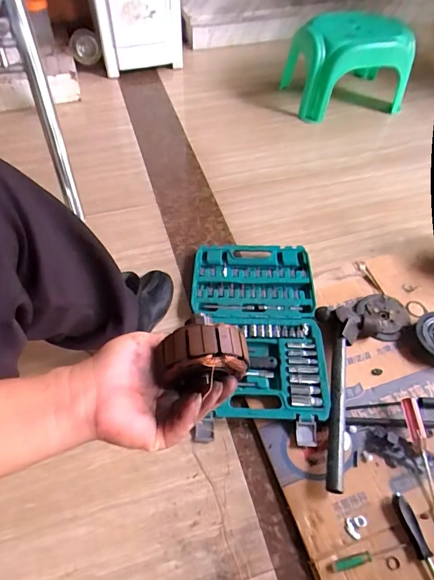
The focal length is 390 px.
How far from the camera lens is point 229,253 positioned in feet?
2.955

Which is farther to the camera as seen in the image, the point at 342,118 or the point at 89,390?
the point at 342,118

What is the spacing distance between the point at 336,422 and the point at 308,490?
113 mm

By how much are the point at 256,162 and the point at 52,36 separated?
91.5 centimetres

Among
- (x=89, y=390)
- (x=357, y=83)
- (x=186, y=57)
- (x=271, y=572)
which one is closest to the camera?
(x=89, y=390)

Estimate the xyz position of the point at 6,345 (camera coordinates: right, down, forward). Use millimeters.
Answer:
(-204, 53, 381)

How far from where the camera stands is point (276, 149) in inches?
49.06

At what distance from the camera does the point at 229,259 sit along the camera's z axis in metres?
0.895

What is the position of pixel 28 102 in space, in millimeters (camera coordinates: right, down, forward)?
(-615, -610, 1250)

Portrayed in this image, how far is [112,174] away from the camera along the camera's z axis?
3.671 feet

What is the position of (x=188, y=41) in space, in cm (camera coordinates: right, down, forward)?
(-12.9, -110.6, 171.1)

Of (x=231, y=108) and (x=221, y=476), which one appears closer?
(x=221, y=476)

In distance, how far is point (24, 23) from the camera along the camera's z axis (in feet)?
2.250

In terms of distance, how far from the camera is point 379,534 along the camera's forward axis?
1.937ft

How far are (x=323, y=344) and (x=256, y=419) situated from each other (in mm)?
190

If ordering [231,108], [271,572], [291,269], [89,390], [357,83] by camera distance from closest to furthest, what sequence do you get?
1. [89,390]
2. [271,572]
3. [291,269]
4. [231,108]
5. [357,83]

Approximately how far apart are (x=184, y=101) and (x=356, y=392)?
1.188 m

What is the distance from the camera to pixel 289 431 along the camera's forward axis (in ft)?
2.200

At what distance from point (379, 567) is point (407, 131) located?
1.250 metres

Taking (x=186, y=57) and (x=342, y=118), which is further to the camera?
(x=186, y=57)

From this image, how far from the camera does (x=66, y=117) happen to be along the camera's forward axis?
4.237ft

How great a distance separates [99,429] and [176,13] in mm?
1692

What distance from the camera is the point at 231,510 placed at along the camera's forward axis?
622mm
